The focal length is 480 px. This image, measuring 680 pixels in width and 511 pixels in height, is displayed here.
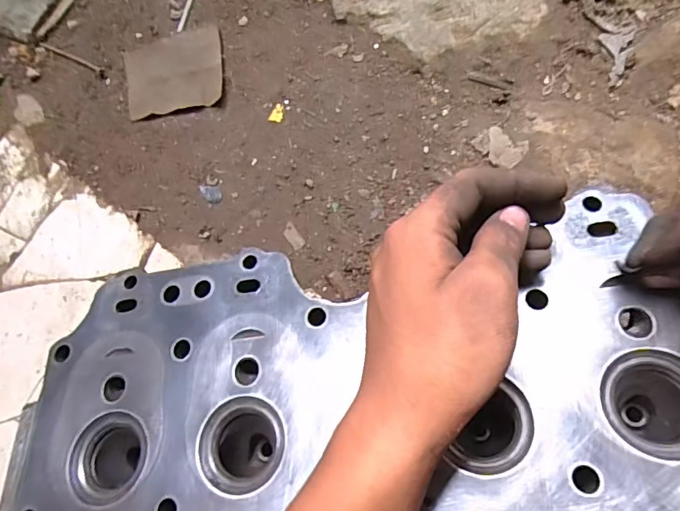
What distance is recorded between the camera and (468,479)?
0.751 feet

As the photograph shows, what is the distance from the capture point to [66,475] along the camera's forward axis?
0.902 ft

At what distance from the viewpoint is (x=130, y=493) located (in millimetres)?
264

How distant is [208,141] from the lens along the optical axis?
433mm

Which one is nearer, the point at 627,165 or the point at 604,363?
the point at 604,363

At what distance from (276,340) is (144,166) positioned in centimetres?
24.9

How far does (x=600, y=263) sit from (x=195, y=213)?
322 millimetres

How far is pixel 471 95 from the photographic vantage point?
0.40 metres

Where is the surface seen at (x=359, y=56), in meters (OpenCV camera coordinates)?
(0.017, -0.176, 0.423)

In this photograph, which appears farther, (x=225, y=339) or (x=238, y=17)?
(x=238, y=17)

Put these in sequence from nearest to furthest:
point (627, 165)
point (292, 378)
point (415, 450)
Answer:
point (415, 450) → point (292, 378) → point (627, 165)

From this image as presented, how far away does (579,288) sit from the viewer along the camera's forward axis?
25.7cm

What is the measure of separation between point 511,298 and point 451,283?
0.079ft

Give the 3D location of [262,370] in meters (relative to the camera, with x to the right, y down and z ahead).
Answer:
(-0.045, 0.067, 0.278)

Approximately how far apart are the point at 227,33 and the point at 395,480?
0.41 meters

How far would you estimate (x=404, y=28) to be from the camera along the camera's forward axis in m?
0.41

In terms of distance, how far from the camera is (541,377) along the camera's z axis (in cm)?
24.2

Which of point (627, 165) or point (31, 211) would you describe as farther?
point (31, 211)

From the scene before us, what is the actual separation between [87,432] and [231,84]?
1.011 feet

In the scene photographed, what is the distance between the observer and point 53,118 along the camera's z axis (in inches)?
17.77

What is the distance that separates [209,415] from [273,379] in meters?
0.04

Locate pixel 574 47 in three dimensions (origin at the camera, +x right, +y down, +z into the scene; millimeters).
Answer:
(196, -174, 399)

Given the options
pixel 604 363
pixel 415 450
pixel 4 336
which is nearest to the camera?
pixel 415 450
